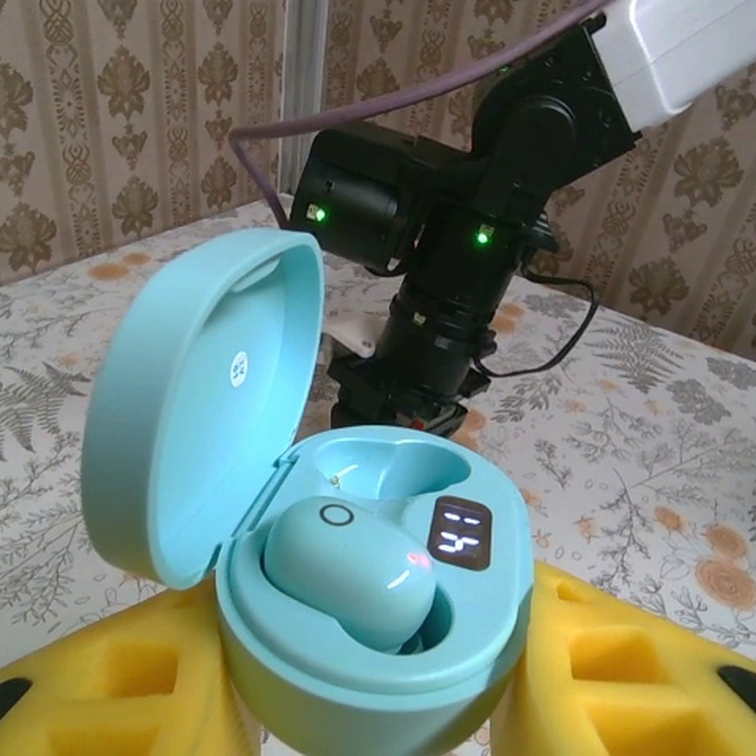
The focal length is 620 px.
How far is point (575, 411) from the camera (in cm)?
53.5
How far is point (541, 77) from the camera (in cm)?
26.8
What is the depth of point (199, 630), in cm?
6.9
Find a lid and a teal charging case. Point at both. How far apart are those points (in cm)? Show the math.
Lid: pixel (205, 411), depth ≈ 8.6 cm
Teal charging case: pixel (369, 646), depth ≈ 6.7 cm
Gap in the image plane ≈ 3.4 cm
Depth gap = 8.6 − 6.7 = 1.9 cm
Straight-line distance = √(gap in the image plane² + depth gap²) = √(3.4² + 1.9²) = 3.9 cm
